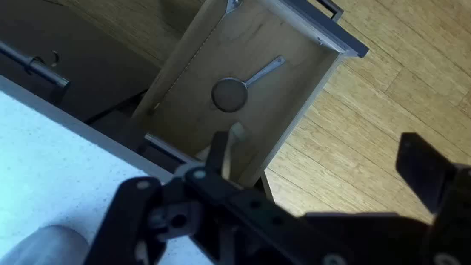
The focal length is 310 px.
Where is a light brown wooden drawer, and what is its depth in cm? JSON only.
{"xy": [275, 27], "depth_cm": 67.6}
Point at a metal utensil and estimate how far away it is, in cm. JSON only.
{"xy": [230, 88], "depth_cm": 68.5}
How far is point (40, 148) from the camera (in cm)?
34.9
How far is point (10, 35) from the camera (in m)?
0.494
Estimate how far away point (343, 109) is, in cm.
154.5
